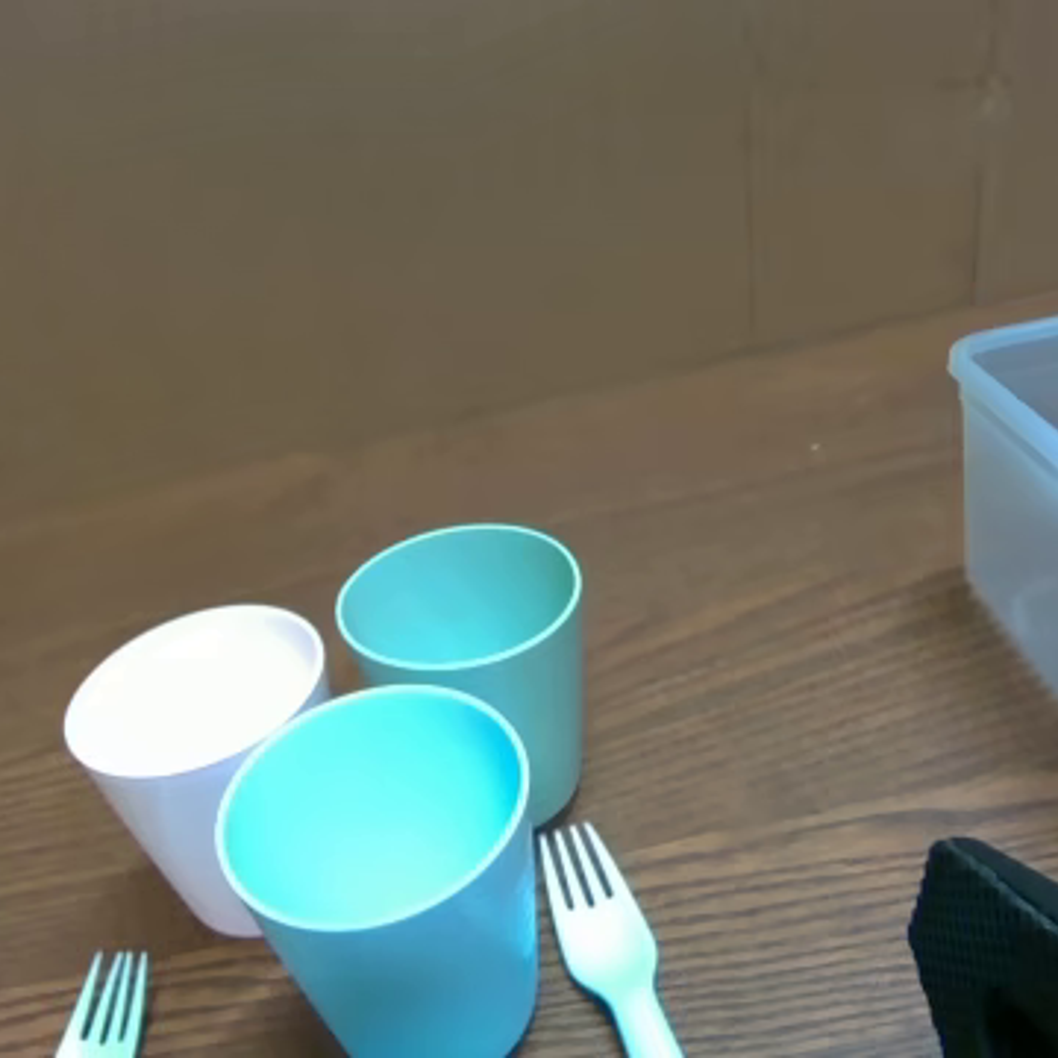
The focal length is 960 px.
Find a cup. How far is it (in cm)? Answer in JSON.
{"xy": [189, 695], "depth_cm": 30.2}
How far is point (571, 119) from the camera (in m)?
0.53
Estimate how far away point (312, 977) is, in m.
0.21
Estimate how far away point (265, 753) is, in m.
0.24
